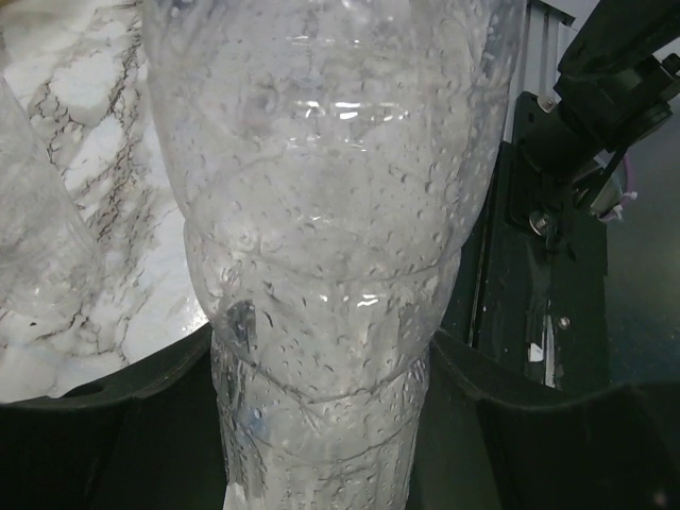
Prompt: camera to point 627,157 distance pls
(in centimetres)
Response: Around 49.3 centimetres.

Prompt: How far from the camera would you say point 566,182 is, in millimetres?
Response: Around 429 millimetres.

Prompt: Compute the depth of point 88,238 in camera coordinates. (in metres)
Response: Around 0.279 metres.

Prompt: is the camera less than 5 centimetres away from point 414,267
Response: No.

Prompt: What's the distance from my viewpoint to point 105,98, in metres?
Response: Around 0.332 metres.

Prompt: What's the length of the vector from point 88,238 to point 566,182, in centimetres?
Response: Around 43.7 centimetres.

